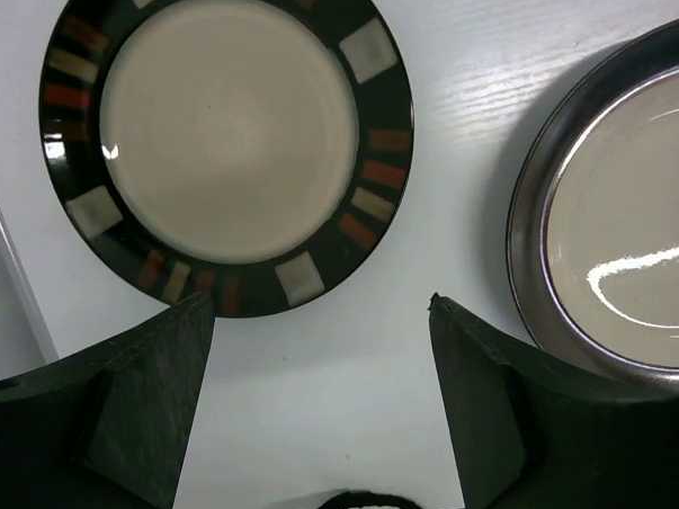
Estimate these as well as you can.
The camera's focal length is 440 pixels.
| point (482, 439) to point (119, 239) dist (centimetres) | 26.3 |
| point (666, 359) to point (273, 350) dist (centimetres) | 26.0 |
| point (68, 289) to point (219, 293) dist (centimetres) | 11.9 |
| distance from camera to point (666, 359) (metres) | 0.283 |
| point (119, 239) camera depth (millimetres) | 287 |
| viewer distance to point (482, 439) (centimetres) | 9.8 |
